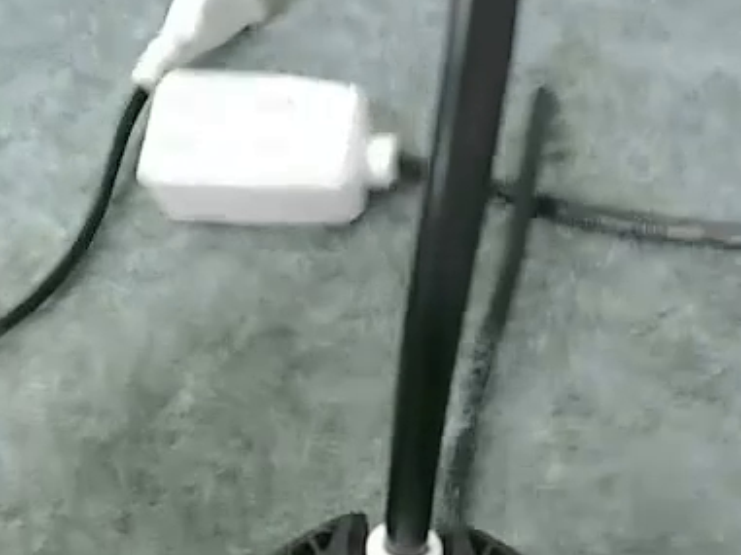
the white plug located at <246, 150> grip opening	35 mm
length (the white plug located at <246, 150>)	61 mm
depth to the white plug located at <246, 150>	209 mm
